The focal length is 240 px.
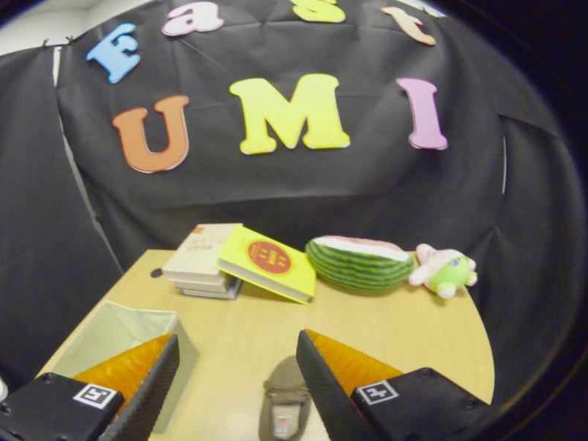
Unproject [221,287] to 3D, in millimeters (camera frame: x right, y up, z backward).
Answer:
(-180, -195, -573)

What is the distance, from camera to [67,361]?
209 millimetres

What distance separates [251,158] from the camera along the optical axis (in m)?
0.767

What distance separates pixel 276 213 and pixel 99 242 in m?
0.850

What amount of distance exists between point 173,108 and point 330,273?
795mm

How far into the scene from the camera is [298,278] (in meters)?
0.594

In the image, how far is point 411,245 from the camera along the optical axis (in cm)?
89.2

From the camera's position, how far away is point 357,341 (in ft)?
1.494

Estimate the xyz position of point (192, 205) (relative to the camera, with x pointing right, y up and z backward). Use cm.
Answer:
(-37.0, 7.0, -83.5)

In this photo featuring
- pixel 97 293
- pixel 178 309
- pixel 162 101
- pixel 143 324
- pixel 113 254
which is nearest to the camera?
pixel 143 324

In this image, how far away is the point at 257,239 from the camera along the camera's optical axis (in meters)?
0.667

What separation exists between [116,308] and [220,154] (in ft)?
2.042

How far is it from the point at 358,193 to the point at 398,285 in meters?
0.363

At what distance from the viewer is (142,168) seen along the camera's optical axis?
77.6 centimetres

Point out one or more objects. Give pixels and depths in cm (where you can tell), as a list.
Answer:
- wooden table (405, 324): 48.6 cm
- watermelon-slice toy (359, 261): 56.0 cm
- yellow book (268, 261): 59.9 cm
- brown-grey shoe (285, 405)
- pale green fabric storage box (109, 332): 34.7 cm

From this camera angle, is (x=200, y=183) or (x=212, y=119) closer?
(x=212, y=119)

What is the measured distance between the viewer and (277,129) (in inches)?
28.61

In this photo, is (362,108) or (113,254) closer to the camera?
(362,108)
